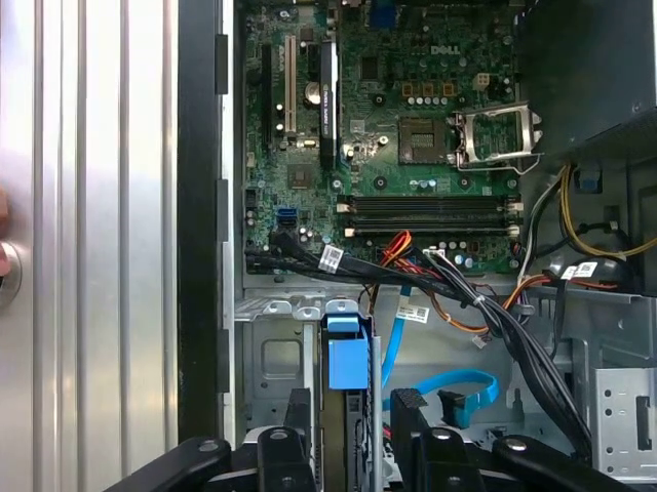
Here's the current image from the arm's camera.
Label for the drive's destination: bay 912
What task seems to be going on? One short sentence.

A robot seems to be assembling or taking apart a desktop computer.

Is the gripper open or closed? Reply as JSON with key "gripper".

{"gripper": "open"}

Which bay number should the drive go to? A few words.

Bay 912

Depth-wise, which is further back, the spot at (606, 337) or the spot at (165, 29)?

the spot at (165, 29)

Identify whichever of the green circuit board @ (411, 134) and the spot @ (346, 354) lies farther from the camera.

the green circuit board

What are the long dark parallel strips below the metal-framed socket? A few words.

Memory (RAM) slots

